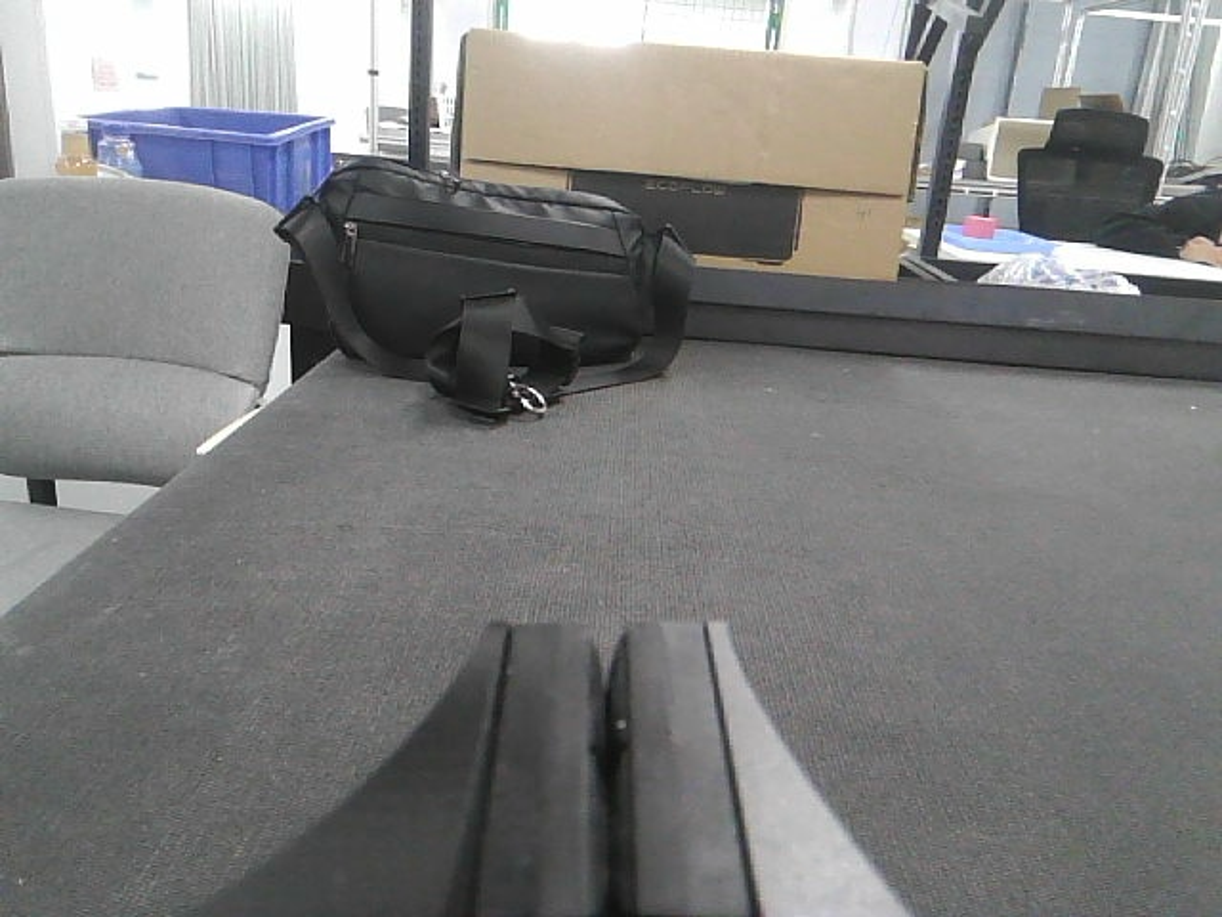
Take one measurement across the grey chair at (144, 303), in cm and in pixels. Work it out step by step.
Physical span ≈ 39.4 cm
Endpoints: (144, 180), (144, 484)
Apparent span = 484 - 180 = 304 px
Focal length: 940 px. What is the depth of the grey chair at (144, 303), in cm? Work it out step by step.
Distance = focal length × physical span / apparent span = 940 × 39.4 / 304 = 121.8 cm
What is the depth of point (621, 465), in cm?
63.3
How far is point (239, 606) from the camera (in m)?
0.437
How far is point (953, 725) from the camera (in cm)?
38.4
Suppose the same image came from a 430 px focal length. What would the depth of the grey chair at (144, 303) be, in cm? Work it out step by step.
Distance = focal length × physical span / apparent span = 430 × 39.4 / 304 = 55.7 cm
